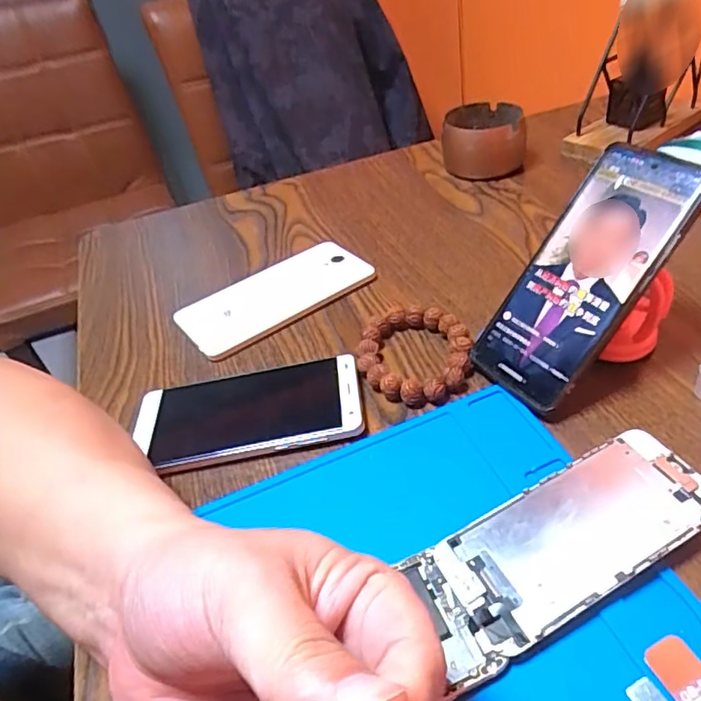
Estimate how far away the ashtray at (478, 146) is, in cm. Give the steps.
Edges: (440, 142), (526, 142)
True size across the view ≈ 9.0 cm
Size in pixels = 526 − 440 = 86 px
Focal length ≈ 560 px
Depth = focal length × true size / size in pixels = 560 × 9.0 / 86 = 58.6 cm
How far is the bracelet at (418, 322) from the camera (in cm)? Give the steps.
Edges: (356, 360), (470, 360)
True size across the view ≈ 7.8 cm
Size in pixels = 470 − 356 = 114 px
Depth = focal length × true size / size in pixels = 560 × 7.8 / 114 = 38.3 cm
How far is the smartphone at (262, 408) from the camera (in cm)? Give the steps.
Edges: (132, 438), (361, 394)
True size across the view ≈ 14.8 cm
Size in pixels = √((361 − 132)² + (438 − 394)²) = 233 px
Depth = focal length × true size / size in pixels = 560 × 14.8 / 233 = 35.6 cm
